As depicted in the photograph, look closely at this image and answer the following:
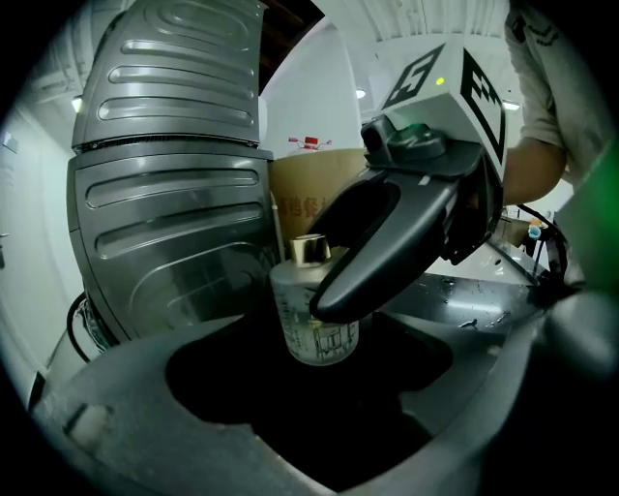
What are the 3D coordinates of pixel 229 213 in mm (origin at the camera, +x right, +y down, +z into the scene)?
(-206, -81, 339)

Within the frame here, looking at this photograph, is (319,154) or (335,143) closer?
(319,154)

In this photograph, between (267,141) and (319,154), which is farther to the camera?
(267,141)

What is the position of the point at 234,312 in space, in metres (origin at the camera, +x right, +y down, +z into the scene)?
(-0.224, 0.196, 0.378)

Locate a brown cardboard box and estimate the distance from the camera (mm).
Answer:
[309, 200], 594 mm

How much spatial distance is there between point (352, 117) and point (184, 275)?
4.230 feet

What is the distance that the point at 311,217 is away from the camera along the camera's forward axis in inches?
24.15

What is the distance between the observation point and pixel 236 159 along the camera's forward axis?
324mm

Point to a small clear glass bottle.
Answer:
(295, 314)

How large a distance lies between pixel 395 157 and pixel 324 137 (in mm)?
1204

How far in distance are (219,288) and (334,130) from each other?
4.071 feet

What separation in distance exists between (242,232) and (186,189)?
0.174m

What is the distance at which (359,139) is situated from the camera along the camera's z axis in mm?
877

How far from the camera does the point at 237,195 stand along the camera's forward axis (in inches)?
13.71

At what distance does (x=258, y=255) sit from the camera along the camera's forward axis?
42.8 cm

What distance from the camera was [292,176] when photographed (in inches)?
23.98

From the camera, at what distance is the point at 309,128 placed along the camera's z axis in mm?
1049

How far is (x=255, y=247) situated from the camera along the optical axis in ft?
1.367

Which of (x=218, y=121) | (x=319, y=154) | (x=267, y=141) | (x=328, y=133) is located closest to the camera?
(x=218, y=121)
